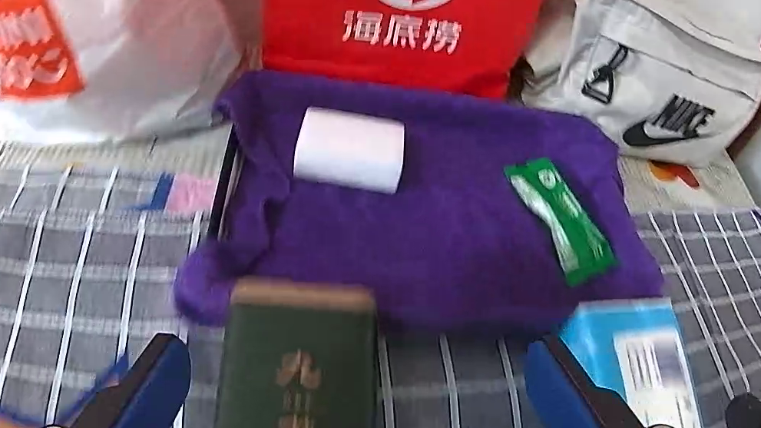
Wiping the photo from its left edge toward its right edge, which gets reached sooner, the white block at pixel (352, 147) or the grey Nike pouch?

The white block.

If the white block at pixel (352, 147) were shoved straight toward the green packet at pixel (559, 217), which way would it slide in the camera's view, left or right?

Right.

